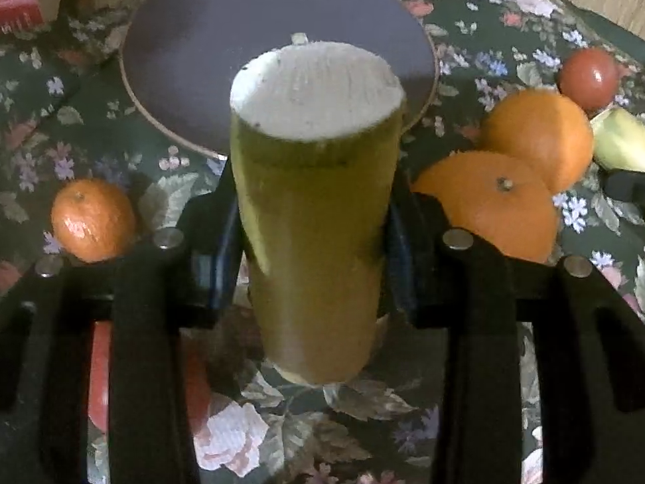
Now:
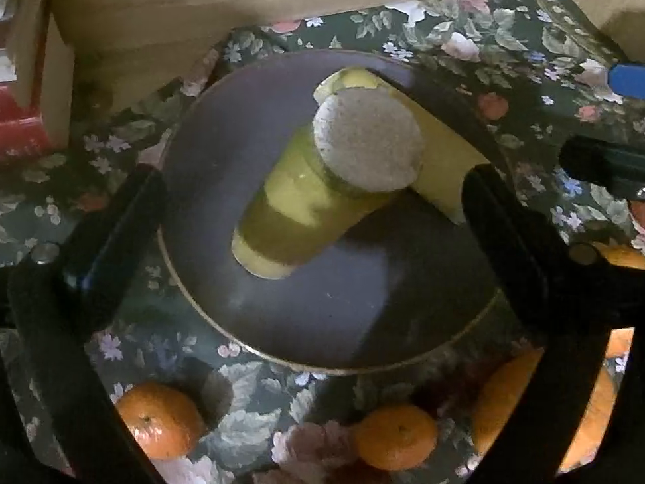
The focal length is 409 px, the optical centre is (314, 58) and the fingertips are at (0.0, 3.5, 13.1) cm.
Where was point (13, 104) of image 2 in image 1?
out of view
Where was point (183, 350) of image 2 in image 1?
[128, 167]
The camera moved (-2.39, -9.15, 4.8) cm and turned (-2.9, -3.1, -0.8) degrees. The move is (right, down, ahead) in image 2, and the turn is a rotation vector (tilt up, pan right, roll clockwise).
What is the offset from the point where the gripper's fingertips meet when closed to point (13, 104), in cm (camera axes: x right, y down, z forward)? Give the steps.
In image 1: out of view, so can't triangulate
Depth ≈ 17.3 cm
Right of the camera ≈ -16.0 cm
Down from the camera ≈ 2.5 cm
Offset = (right, down, depth) − fingertips = (-16.0, 2.5, 17.3) − (0.0, 3.5, 13.1) = (-16.0, -1.0, 4.2) cm
Between the fingers? no
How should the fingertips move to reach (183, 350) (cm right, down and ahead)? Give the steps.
In image 1: (128, 167)
Lens distortion: too large to triangulate
Depth ≈ 14.7 cm
Right of the camera ≈ -6.1 cm
Down from the camera ≈ 13.6 cm
Offset = (right, down, depth) − fingertips = (-6.1, 13.6, 14.7) − (0.0, 3.5, 13.1) = (-6.1, 10.1, 1.6) cm
Between the fingers? no
